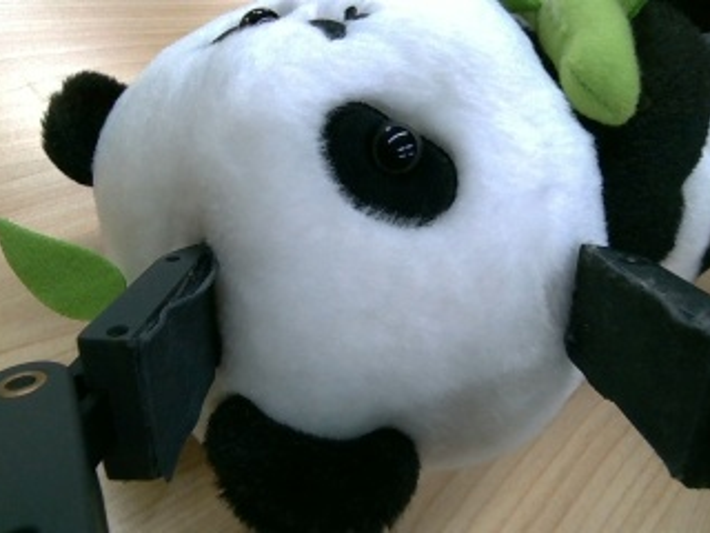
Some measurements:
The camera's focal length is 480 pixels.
Point (693,56) — depth in centimeters?
Answer:
11.0
Pick the farther one: point (702,81) or point (260,498).
Answer:
point (702,81)
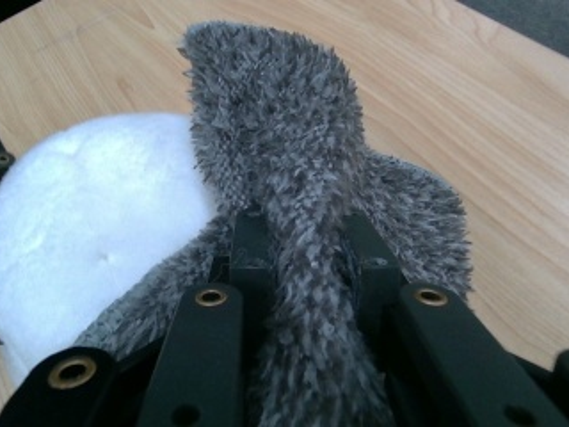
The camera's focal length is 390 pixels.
Point (88,287) — depth in centimeters?
Answer:
12.1
Pick the farther one: point (493,52) or point (294,164).
Answer:
point (493,52)
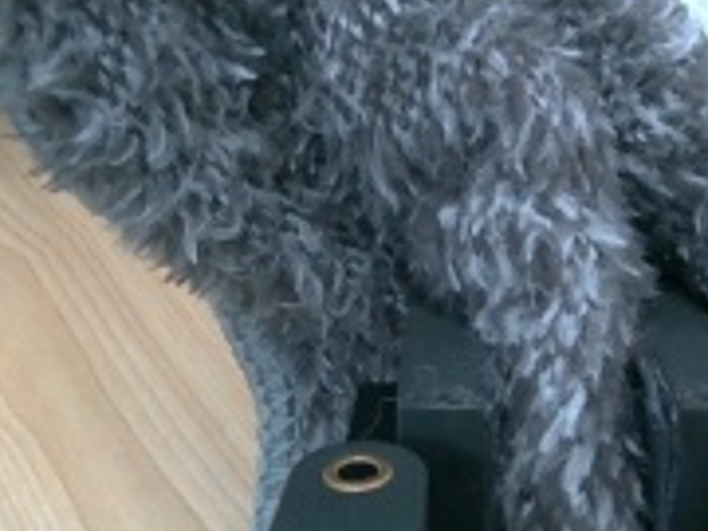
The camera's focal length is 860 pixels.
Point (454,517) — depth in centimeters?
Answer:
7.5
Pick the farther one: point (690,379) or point (186,214).
Answer:
point (186,214)
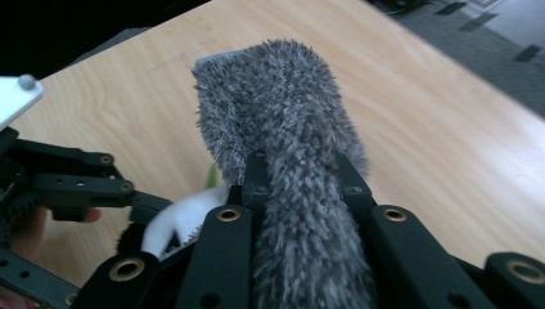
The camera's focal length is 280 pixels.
Point (397,202) — depth in centimeters?
Answer:
24.6
Pick the farther one: point (190,211) or point (445,219).
Answer:
point (445,219)
